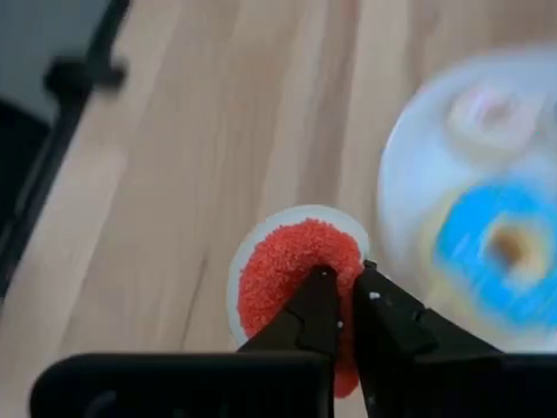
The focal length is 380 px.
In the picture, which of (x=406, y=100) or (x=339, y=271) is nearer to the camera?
(x=339, y=271)

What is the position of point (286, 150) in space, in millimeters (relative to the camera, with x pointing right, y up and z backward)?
(5, 35, -227)

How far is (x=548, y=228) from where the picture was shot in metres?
0.159

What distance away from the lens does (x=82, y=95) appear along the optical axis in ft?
0.844

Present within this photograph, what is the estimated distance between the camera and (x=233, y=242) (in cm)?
21.0

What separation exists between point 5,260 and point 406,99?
0.252m

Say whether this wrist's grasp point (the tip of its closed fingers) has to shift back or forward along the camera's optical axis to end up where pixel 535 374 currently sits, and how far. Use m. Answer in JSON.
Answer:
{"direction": "back", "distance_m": 0.074}

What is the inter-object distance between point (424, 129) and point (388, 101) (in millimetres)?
36

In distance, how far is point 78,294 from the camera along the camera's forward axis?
209mm

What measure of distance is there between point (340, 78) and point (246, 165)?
84 millimetres

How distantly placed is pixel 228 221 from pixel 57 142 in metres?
0.125

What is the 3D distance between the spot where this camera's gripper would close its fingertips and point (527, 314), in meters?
0.098

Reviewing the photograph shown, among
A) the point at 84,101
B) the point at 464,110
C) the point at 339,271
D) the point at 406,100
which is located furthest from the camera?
the point at 84,101

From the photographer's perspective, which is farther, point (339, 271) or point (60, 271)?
point (60, 271)

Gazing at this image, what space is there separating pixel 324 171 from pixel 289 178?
0.81 inches

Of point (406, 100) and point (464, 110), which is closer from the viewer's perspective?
point (464, 110)

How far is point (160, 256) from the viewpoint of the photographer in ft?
0.696

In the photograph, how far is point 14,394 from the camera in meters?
0.195

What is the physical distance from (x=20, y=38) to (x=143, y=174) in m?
0.153

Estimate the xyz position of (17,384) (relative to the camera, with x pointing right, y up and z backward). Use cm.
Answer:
(-13.0, -8.8, -19.6)

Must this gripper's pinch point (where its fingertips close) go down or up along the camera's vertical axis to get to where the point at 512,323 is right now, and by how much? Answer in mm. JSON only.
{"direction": "down", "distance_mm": 29}

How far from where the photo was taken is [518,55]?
0.212m

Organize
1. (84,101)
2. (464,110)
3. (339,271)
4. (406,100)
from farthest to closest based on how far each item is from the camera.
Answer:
(84,101), (406,100), (464,110), (339,271)

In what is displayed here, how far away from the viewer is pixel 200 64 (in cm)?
25.7

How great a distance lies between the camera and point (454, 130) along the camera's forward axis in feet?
0.678

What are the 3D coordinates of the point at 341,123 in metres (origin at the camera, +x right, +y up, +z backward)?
(0.039, 0.052, -0.229)

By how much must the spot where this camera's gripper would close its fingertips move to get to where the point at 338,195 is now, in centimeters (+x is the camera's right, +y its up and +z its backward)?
(1.6, 2.7, -10.5)
